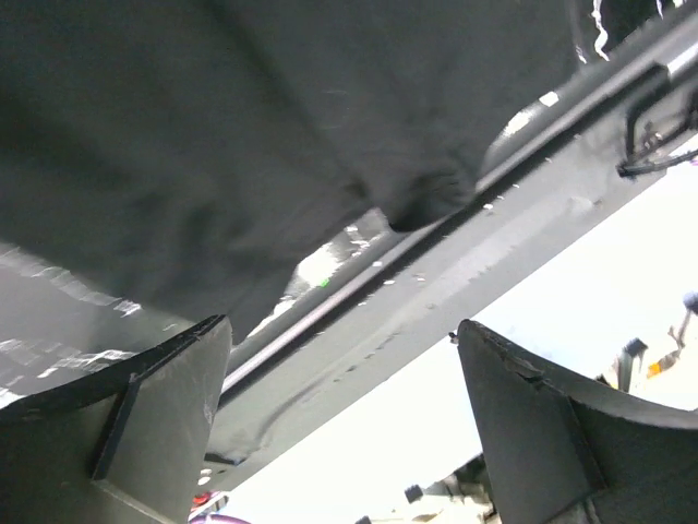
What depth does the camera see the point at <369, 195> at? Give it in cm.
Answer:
Approximately 23.3 cm
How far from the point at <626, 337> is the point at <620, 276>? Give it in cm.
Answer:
Approximately 23.4 cm
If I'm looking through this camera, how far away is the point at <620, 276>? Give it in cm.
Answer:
Approximately 46.4 cm
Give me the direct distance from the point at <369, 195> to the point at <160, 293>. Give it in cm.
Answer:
Approximately 12.5 cm
